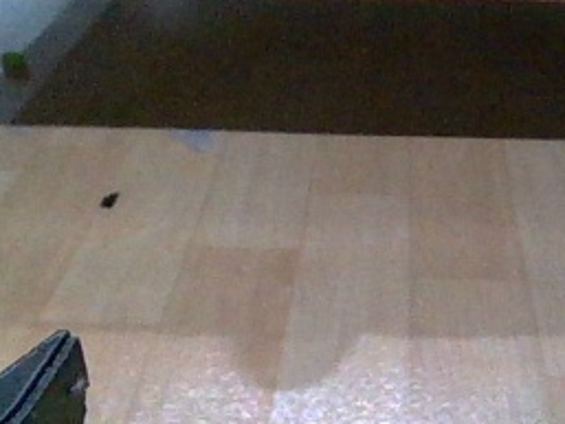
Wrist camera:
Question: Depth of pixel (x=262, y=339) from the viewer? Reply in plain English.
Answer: Pixel (x=262, y=339) appears at a camera distance of 898 millimeters.

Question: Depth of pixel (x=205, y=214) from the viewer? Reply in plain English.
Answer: Pixel (x=205, y=214) appears at a camera distance of 1085 millimeters.

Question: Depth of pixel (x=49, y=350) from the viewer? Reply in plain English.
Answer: Pixel (x=49, y=350) appears at a camera distance of 99 millimeters.

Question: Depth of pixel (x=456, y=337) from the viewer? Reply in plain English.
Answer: Pixel (x=456, y=337) appears at a camera distance of 882 millimeters.

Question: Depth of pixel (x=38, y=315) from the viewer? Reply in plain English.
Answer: Pixel (x=38, y=315) appears at a camera distance of 950 millimeters.

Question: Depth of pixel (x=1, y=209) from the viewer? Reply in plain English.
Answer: Pixel (x=1, y=209) appears at a camera distance of 1114 millimeters.

